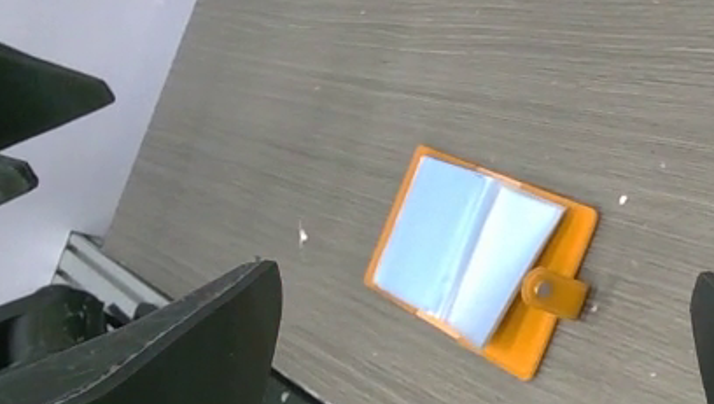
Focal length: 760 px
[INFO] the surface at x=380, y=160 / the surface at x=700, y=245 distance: 26 cm
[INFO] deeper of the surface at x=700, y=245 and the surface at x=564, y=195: the surface at x=564, y=195
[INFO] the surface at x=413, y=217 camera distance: 51 cm
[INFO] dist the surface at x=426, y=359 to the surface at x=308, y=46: 31 cm
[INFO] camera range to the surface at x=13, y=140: 41 cm
